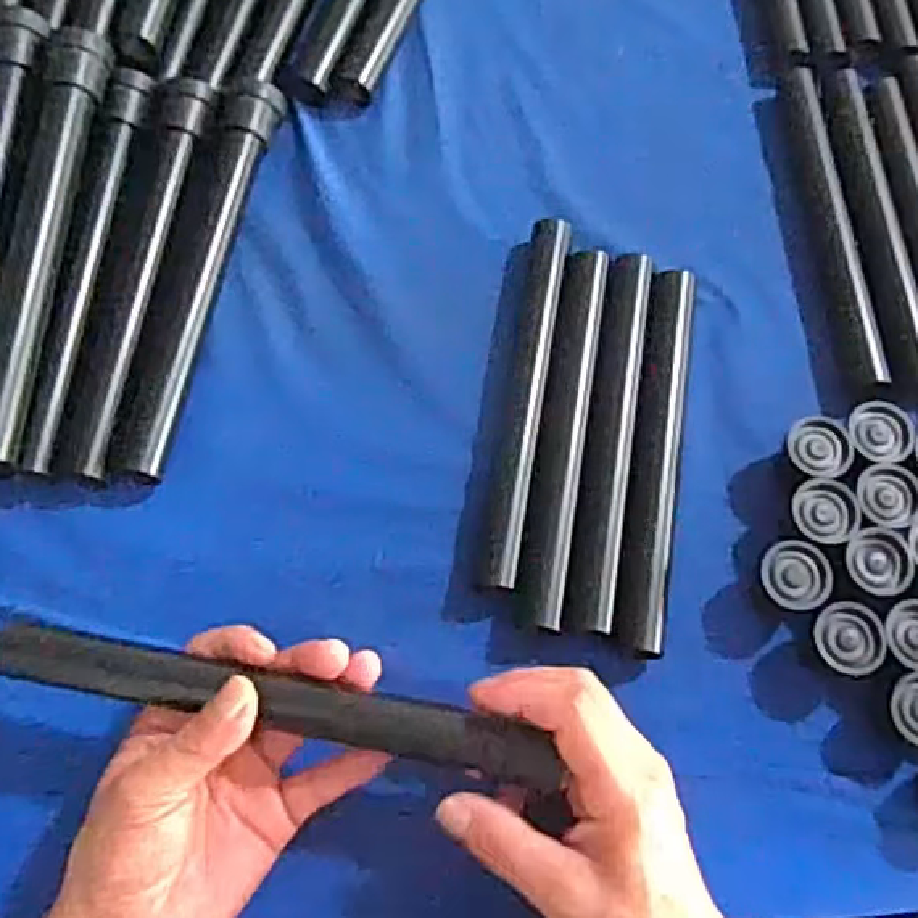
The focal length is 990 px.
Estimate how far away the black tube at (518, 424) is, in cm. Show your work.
Opposite edges: (551, 217), (491, 588)
Physical size ≈ 20.6 cm
Apparent size = √((551 - 491)² + (588 - 217)²) = 376 px
Depth = focal length × physical size / apparent size = 990 × 20.6 / 376 = 54.2 cm
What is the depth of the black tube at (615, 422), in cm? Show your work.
Opposite edges: (631, 256), (587, 631)
Physical size ≈ 20.6 cm
Apparent size = √((631 - 587)² + (631 - 256)²) = 378 px
Depth = focal length × physical size / apparent size = 990 × 20.6 / 378 = 54.0 cm
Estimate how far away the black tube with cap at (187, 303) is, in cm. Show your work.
Opposite edges: (259, 80), (125, 473)
Physical size ≈ 23.0 cm
Apparent size = √((259 - 125)² + (473 - 80)²) = 415 px
Depth = focal length × physical size / apparent size = 990 × 23.0 / 415 = 54.9 cm
